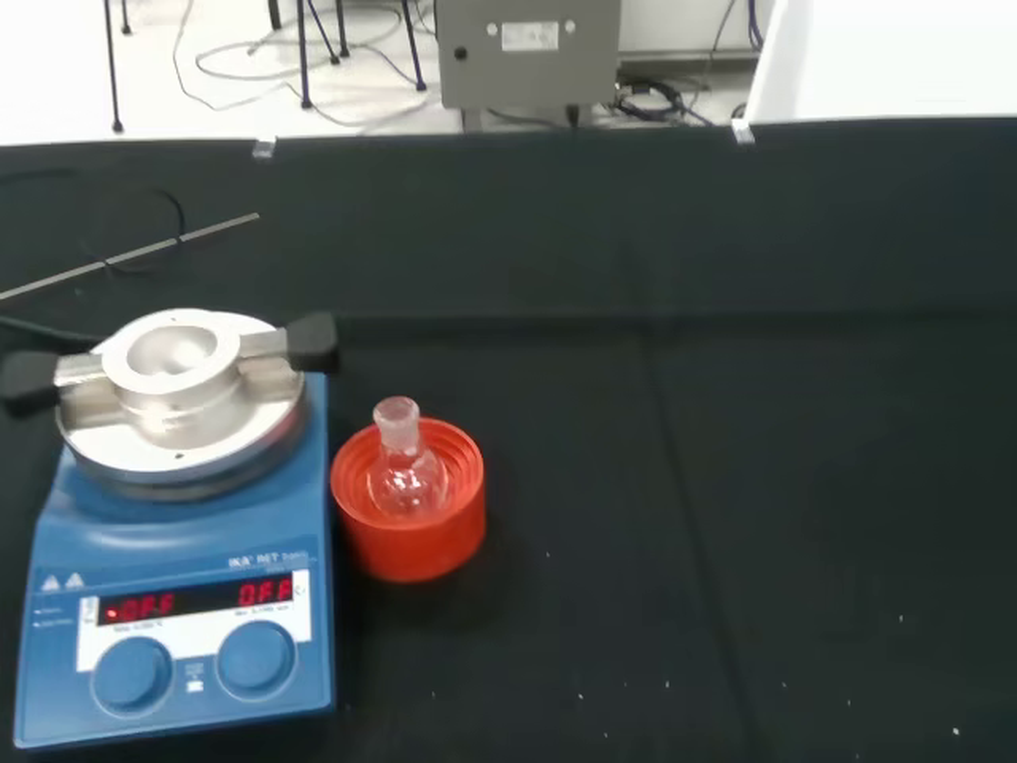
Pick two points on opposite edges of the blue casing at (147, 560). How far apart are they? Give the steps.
Actual size ≈ 15.9 cm
Edges: (32, 564), (329, 556)
Size in pixels = √((329 - 32)² + (564 - 556)²) = 297 px
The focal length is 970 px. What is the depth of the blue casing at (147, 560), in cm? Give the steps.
Depth = focal length × actual size / size in pixels = 970 × 15.9 / 297 = 51.9 cm
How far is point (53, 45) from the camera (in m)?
2.769
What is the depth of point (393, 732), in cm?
51.9
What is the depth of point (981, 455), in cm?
67.4
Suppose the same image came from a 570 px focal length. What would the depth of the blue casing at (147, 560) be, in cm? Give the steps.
Depth = focal length × actual size / size in pixels = 570 × 15.9 / 297 = 30.5 cm
